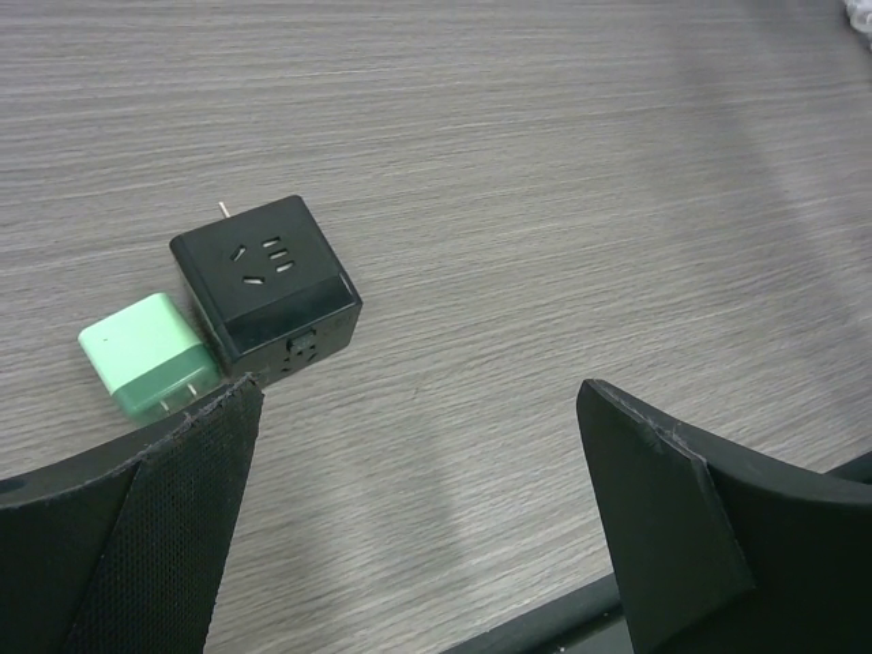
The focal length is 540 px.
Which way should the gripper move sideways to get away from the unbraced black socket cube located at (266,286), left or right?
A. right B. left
A
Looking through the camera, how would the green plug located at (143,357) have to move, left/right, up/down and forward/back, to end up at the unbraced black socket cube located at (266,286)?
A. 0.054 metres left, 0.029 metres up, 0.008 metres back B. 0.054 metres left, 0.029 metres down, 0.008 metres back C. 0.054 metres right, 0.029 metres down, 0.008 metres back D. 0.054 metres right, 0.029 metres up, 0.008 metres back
D
